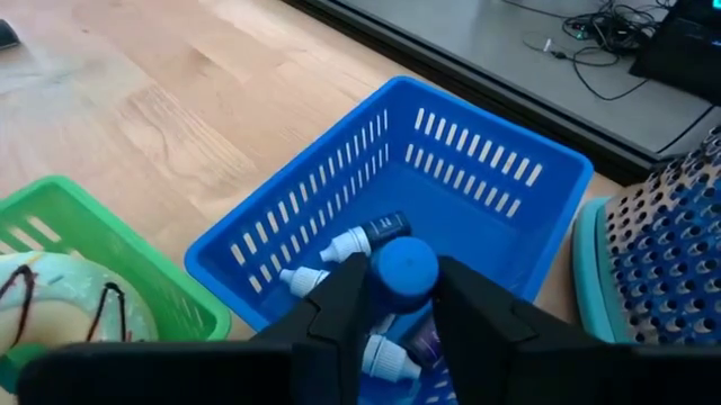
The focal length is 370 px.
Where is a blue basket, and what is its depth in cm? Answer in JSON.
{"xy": [421, 156], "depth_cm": 22.7}
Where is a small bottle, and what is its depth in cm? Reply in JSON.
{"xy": [364, 237], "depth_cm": 18.8}
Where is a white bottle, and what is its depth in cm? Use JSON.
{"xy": [304, 277], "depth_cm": 17.4}
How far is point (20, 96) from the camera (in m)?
0.272
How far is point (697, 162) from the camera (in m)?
0.140
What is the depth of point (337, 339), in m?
0.059
